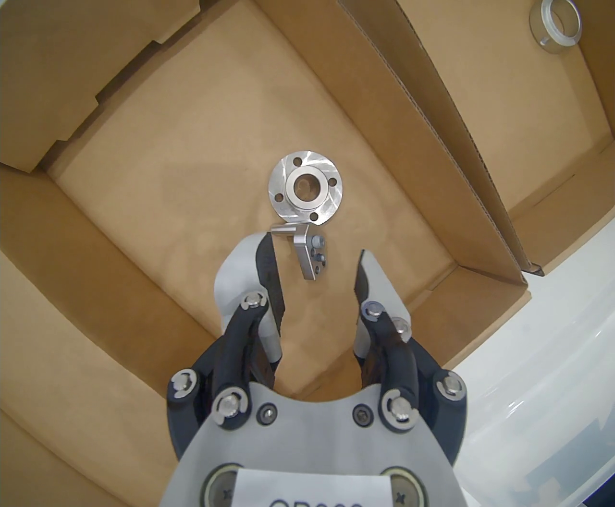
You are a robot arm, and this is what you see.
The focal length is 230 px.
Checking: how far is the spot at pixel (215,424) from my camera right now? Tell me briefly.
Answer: The depth of the spot at pixel (215,424) is 5.9 cm.
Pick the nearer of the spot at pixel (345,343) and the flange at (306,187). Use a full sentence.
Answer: From the camera's viewpoint, the closer of the spot at pixel (345,343) and the flange at (306,187) is the flange at (306,187).
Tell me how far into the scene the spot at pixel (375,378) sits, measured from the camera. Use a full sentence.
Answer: The spot at pixel (375,378) lies at roughly 7.6 cm from the camera.
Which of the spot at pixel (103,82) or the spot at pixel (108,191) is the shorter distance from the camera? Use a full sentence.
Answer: In the comparison between the spot at pixel (103,82) and the spot at pixel (108,191), the closer to the camera is the spot at pixel (103,82).
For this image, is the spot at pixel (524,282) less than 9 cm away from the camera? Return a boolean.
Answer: False
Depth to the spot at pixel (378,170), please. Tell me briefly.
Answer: The spot at pixel (378,170) sits 17.2 cm from the camera.
